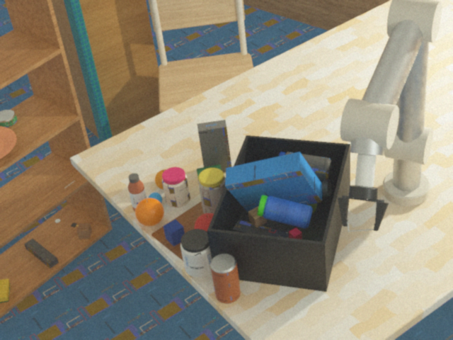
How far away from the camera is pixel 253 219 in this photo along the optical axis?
2109 millimetres

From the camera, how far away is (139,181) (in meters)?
2.304

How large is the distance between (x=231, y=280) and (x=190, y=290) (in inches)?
51.72

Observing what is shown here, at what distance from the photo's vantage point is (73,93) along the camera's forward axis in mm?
3140

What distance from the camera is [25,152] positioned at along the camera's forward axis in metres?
3.056

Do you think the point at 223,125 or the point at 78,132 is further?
the point at 78,132

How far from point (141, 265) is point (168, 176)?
1195 mm

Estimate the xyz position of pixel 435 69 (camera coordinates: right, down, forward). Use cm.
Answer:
(72.2, -34.6, 276.8)

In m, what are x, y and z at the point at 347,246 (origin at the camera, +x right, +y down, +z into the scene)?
(0.327, 0.207, 2.161)

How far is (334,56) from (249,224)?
3.289 feet

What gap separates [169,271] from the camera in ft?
11.074

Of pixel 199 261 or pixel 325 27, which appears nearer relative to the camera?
pixel 199 261

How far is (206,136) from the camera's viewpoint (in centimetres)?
236.5

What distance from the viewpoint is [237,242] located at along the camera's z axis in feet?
6.617

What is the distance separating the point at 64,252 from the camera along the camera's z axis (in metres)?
3.507

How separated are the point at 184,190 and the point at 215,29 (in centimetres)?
274.9
